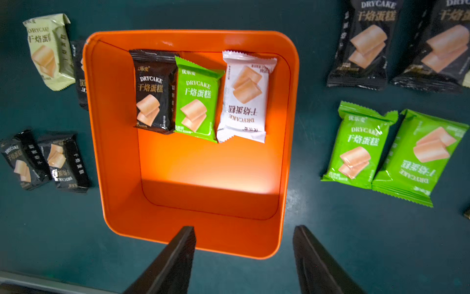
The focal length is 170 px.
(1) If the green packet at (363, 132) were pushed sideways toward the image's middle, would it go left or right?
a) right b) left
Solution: b) left
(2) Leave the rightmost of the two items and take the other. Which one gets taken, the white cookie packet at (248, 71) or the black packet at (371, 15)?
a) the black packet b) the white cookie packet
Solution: b) the white cookie packet
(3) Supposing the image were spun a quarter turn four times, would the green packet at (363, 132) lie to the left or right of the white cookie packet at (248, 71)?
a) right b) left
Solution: a) right
